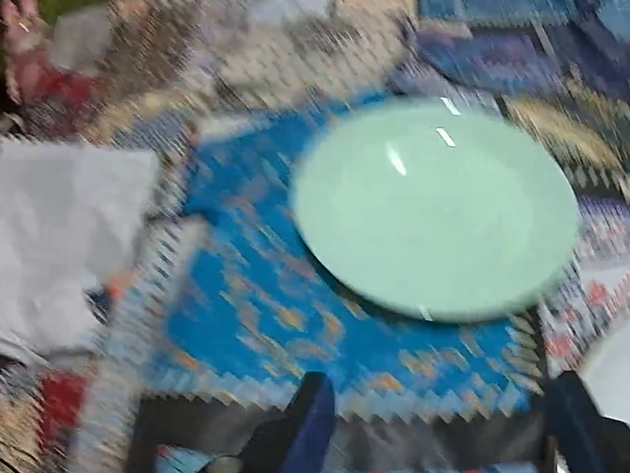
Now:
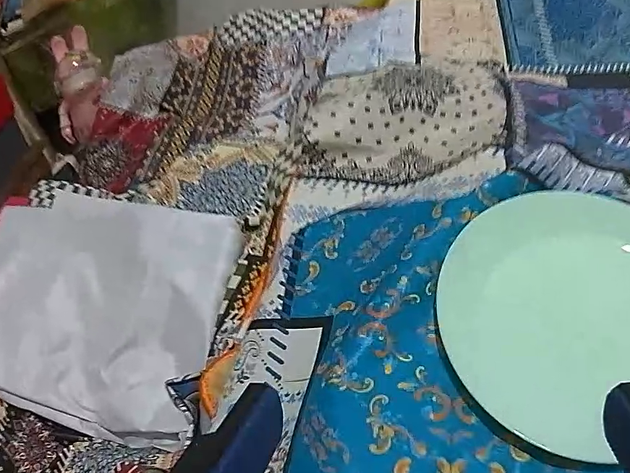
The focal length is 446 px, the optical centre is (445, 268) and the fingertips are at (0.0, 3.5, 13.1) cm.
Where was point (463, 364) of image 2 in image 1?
[311, 233]
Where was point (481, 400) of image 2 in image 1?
[324, 262]
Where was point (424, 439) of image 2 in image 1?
[272, 292]
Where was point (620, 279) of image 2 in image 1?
[462, 166]
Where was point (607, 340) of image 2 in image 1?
[449, 219]
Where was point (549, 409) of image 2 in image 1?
[385, 270]
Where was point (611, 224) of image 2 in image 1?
[453, 120]
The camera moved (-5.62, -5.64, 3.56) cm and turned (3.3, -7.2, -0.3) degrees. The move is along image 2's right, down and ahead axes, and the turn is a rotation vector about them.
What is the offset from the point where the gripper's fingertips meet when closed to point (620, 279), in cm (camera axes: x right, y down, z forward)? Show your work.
Same point in image 1: (462, 166)
Lens distortion: too large to triangulate
Estimated depth ≈ 27.6 cm
Right of the camera ≈ 11.5 cm
Down from the camera ≈ 0.7 cm
From the fingertips = (right, down, depth) - fingertips = (11.5, 0.7, 27.6) - (0.0, 3.5, 13.1) = (11.5, -2.8, 14.5) cm
Between the fingers? no
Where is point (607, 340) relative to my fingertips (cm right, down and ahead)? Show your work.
Same point in image 1: (449, 219)
Lens distortion: too large to triangulate
Estimated depth ≈ 24.8 cm
Right of the camera ≈ 9.5 cm
Down from the camera ≈ 4.3 cm
From the fingertips = (right, down, depth) - fingertips = (9.5, 4.3, 24.8) - (0.0, 3.5, 13.1) = (9.5, 0.8, 11.7) cm
Between the fingers? no
